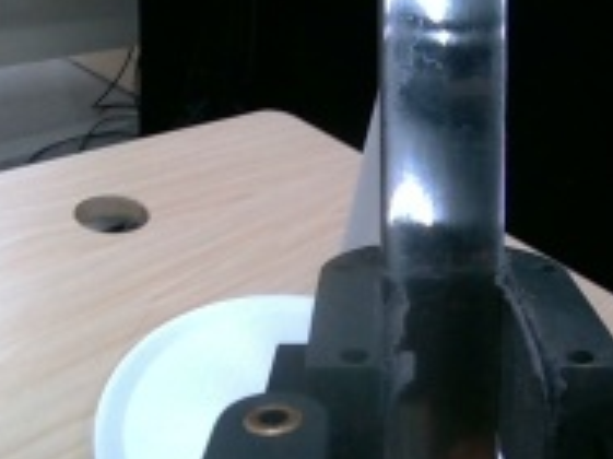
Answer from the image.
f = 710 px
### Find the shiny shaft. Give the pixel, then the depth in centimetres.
444,198, 9.0 centimeters

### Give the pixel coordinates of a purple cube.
I can't find the purple cube in this picture.

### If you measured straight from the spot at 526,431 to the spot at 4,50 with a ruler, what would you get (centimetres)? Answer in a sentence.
It comes to 169.8 centimeters.

